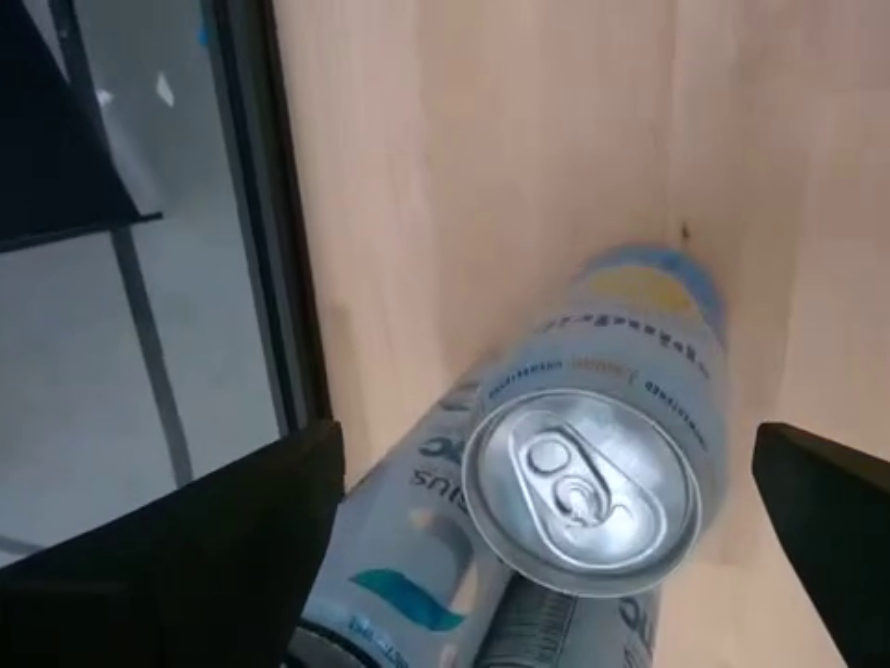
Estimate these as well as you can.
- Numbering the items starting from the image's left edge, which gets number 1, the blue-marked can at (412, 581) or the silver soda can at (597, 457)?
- The blue-marked can.
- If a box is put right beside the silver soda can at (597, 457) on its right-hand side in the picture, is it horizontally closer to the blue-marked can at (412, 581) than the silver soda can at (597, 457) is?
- No.
